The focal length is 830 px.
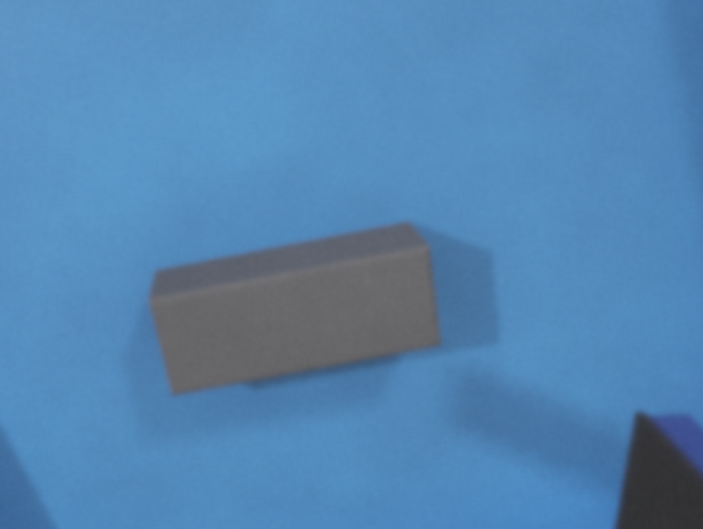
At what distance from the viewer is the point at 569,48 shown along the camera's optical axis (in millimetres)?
229

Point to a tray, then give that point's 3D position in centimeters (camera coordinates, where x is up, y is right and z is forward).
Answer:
[270,80], at (4.8, -2.2, 22.0)

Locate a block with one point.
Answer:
(294, 308)

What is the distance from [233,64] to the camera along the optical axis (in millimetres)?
217

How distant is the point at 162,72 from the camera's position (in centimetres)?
21.5

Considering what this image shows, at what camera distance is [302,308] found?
0.692ft

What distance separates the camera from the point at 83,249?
22.5cm

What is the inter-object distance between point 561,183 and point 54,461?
0.553 feet

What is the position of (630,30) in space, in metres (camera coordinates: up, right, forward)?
(0.060, 0.071, 0.230)

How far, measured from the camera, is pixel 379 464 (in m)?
0.259

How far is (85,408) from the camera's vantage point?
23.9 cm

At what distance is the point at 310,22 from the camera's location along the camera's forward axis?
217mm

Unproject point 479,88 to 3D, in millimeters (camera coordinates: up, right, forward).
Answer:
(46, 33, 229)
